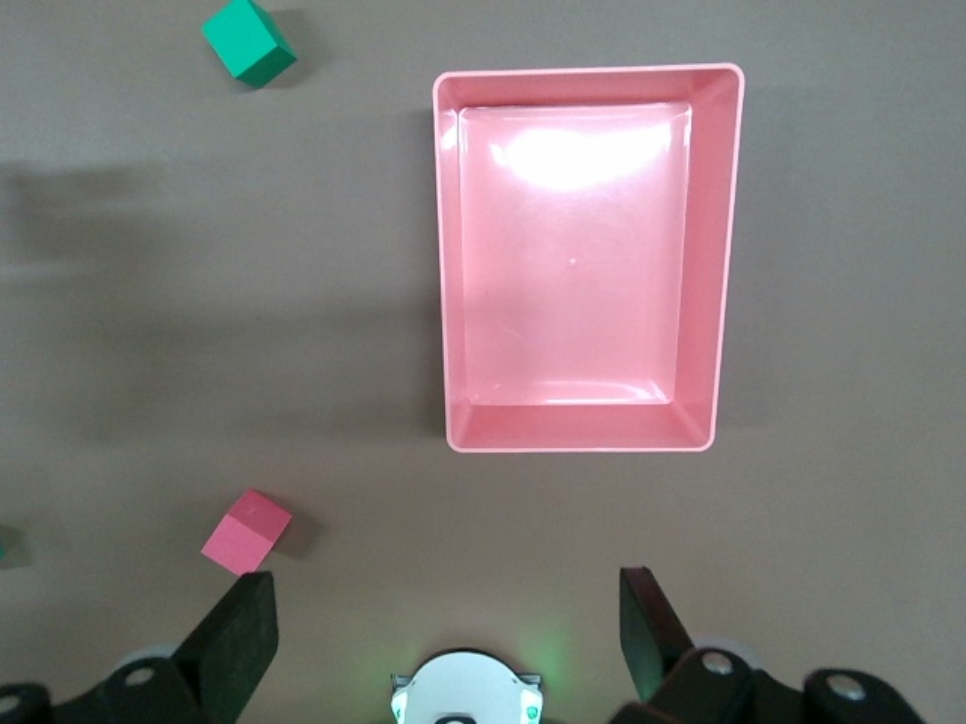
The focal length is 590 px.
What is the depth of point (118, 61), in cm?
55.1
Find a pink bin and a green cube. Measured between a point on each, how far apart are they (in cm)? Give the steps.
Pink bin: pixel (584, 181), depth ≈ 55.9 cm
Green cube: pixel (243, 33), depth ≈ 49.5 cm
Gap in the image plane ≈ 32.1 cm
Depth gap = 55.9 − 49.5 = 6.4 cm
Total distance = √(gap in the image plane² + depth gap²) = √(32.1² + 6.4²) = 32.7 cm
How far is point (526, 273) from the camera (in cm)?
58.8
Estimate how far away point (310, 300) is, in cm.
60.7
